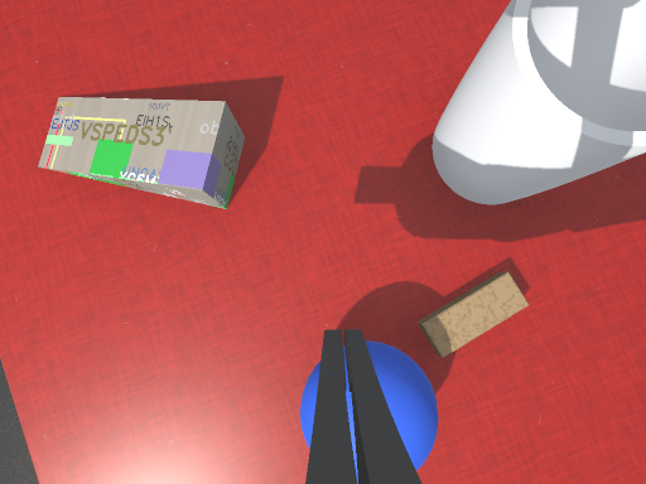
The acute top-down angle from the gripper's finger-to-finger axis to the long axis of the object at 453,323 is 31°.
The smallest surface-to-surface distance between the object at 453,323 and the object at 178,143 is 13.0cm.
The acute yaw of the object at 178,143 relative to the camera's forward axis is 75°.
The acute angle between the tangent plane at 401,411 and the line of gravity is 66°.
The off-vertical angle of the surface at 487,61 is 1°.
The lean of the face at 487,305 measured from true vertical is 90°.
